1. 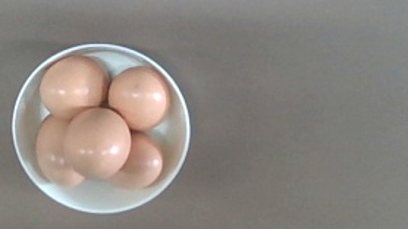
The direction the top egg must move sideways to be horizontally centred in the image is right.
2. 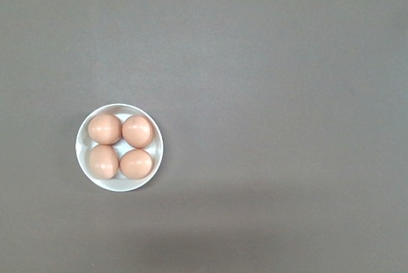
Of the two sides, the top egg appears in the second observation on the left.
